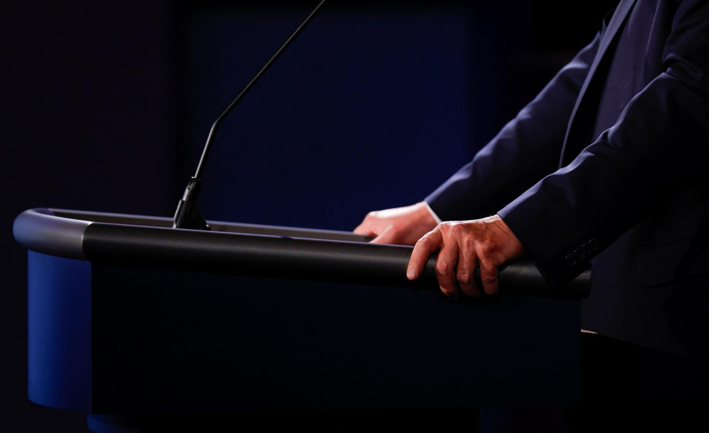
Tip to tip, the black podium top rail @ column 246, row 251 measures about 0.67 m.
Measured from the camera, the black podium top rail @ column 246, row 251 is 1.23 m away.
